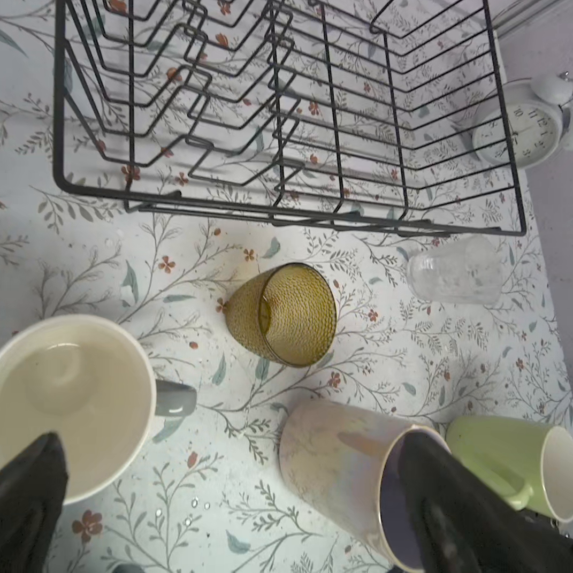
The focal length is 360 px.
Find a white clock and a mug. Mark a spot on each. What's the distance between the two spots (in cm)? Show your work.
White clock: pixel (548, 121), depth: about 48.6 cm
Mug: pixel (522, 456), depth: about 36.0 cm
Difference across the image: about 38.0 cm
Depth difference = 48.6 - 36.0 = 12.6 cm
Distance = sqrt(difference across the image^2 + depth difference^2) = sqrt(38.0^2 + 12.6^2) = 40.0 cm
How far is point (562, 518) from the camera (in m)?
0.346
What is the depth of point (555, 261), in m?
0.639
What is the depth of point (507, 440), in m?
0.377
